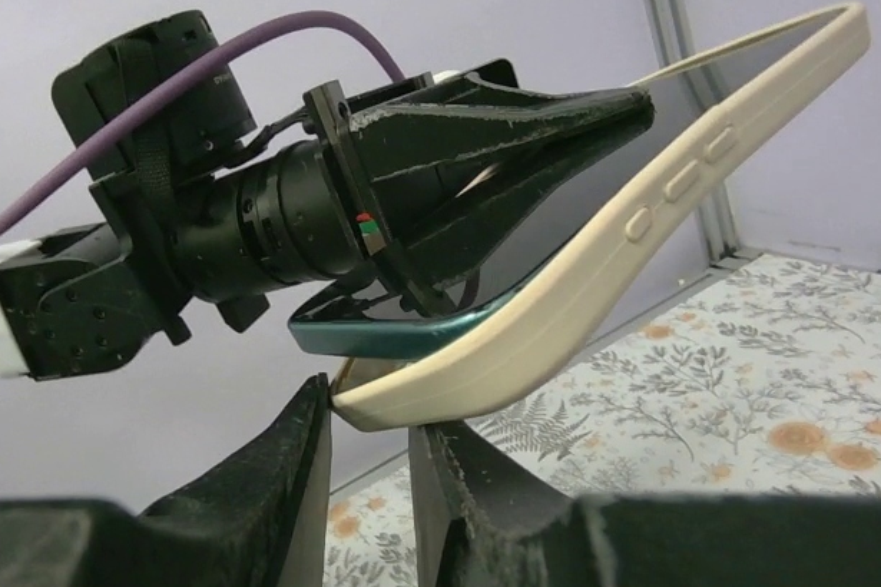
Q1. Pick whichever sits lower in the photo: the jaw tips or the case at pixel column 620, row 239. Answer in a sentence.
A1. The jaw tips are lower in the photo.

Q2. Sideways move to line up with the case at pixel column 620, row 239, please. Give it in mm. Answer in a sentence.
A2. With respect to the gripper tips, the lateral displacement of the case at pixel column 620, row 239 is 45 millimeters right.

